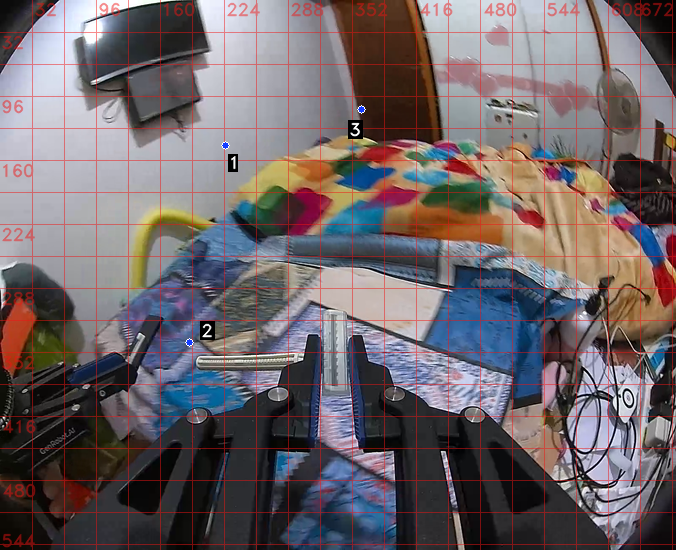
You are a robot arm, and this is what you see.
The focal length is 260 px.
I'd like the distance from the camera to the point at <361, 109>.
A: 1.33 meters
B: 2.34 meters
B

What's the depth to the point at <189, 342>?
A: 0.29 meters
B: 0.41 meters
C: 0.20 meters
B

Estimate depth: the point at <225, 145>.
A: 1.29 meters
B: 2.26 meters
A

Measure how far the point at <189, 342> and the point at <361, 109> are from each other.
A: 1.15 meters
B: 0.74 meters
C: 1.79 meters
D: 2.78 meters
D

